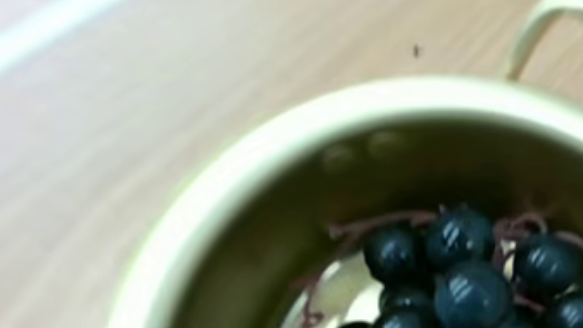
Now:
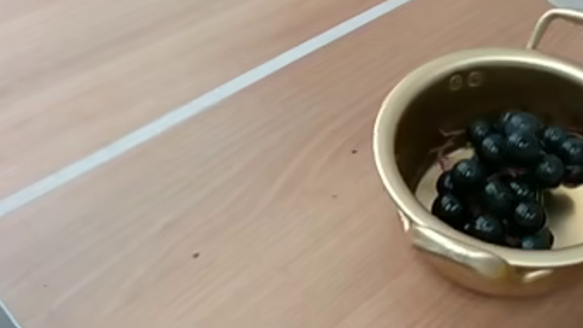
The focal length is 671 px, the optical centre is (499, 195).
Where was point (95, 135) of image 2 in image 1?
out of view
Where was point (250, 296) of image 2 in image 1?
out of view
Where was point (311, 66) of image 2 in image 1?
[105, 39]
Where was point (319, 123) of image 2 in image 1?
[106, 176]
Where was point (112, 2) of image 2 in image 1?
out of view
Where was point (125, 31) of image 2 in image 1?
out of view
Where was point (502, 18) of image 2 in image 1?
out of view
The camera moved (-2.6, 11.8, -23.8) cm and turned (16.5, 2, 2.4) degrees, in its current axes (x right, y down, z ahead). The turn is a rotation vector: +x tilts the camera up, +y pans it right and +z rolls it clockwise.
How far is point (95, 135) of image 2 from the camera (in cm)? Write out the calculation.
Same point in image 1: out of view, so can't triangulate
Estimated depth ≈ 43.8 cm
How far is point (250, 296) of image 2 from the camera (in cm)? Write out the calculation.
Same point in image 1: out of view, so can't triangulate
Estimated depth ≈ 37.9 cm
